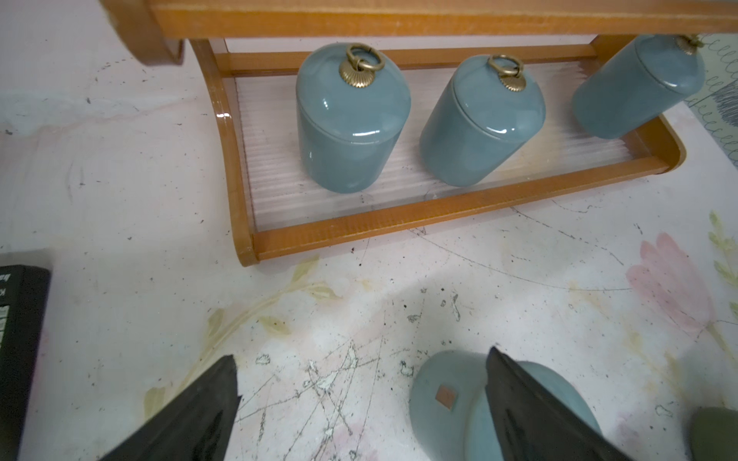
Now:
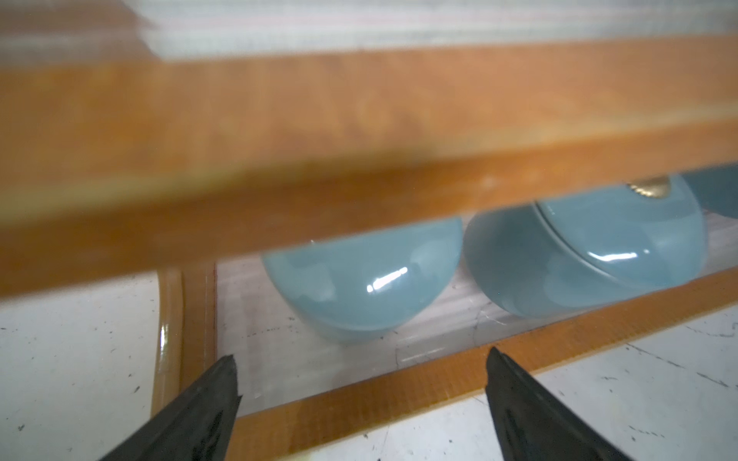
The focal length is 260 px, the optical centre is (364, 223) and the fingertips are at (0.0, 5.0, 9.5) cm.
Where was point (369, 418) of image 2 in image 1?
[355, 230]
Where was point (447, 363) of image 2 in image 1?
[403, 208]
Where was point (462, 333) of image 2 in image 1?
[416, 197]
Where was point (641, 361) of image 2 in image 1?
[527, 223]
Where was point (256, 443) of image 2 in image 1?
[289, 239]
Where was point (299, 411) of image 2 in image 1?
[313, 226]
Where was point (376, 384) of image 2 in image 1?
[359, 216]
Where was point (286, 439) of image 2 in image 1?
[306, 238]
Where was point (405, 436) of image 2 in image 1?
[376, 253]
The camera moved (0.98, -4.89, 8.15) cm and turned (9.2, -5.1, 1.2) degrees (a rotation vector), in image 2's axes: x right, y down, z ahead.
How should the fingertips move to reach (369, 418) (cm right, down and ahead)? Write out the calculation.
Same point in image 1: (355, 230)
Lens distortion: small, but non-square pixels can throw off triangulation
Depth by eye ≈ 12.4 cm
Right of the camera ≈ 0.3 cm
Down from the camera ≈ 8.7 cm
Offset = (right, down, depth) - fingertips = (0.3, 8.7, 12.4) - (0.0, 5.0, 9.5) = (0.3, 3.7, 2.9) cm
Would the fingertips close on that exact spot? no
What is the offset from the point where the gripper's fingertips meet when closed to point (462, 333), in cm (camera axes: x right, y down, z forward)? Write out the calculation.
Same point in image 1: (416, 197)
Lens distortion: small, but non-square pixels can throw off triangulation
Depth by eye ≈ 16.8 cm
Right of the camera ≈ 6.4 cm
Down from the camera ≈ 6.6 cm
Offset = (right, down, depth) - fingertips = (6.4, 6.6, 16.8) - (0.0, 5.0, 9.5) = (6.4, 1.6, 7.3) cm
Would the fingertips close on that exact spot? no
